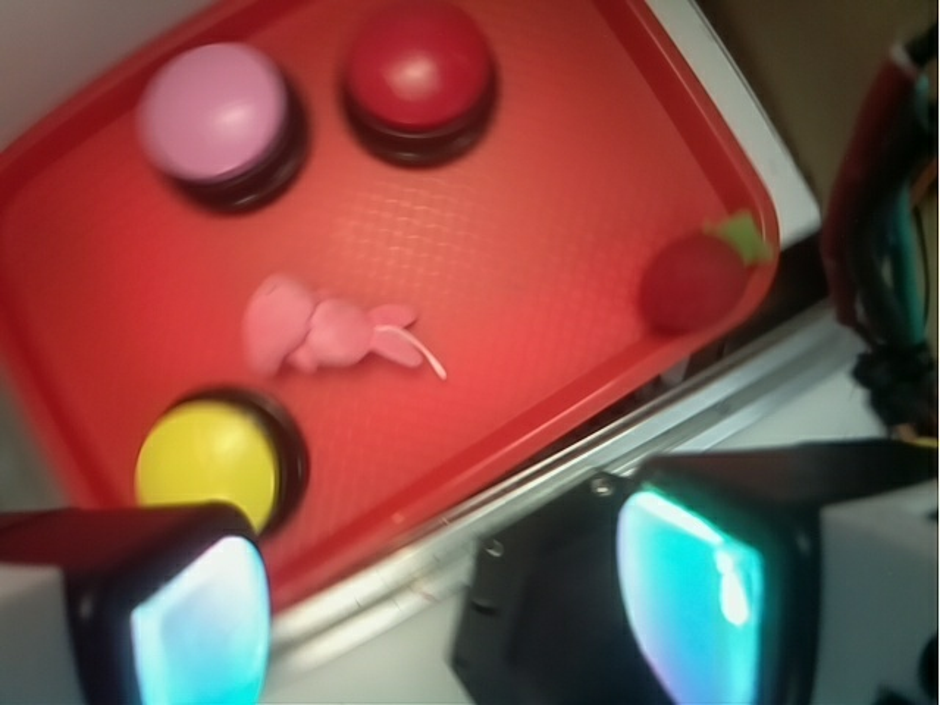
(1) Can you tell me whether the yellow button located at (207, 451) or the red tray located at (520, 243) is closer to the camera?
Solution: It's the yellow button.
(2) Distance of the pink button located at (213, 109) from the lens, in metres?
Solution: Somewhere near 0.228 m.
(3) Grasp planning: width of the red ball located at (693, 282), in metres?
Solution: The red ball located at (693, 282): about 0.055 m.
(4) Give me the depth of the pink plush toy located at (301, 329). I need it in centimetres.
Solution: It's 23.1 cm away.
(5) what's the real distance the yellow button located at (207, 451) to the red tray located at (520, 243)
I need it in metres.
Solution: Around 0.189 m.
